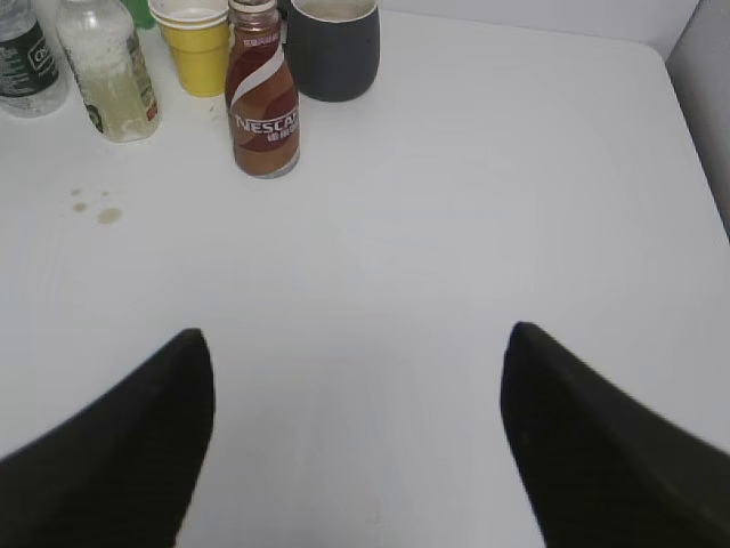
[request] If you subtract the horizontal image position of the yellow paper cup seen at <199, 48> from that of the black cup seen at <333, 37>, measured from the left edge, is the result positive?
[reply] yes
[request] Gripper yanks the coffee bottle seen at <262, 96> sideways, camera view: which way does it go, left or right?
[reply] right
[request] Which side of the yellow paper cup seen at <199, 48> would I tap, left or right as seen in the image, to move it farther from the black cup seen at <333, 37>?
[reply] right
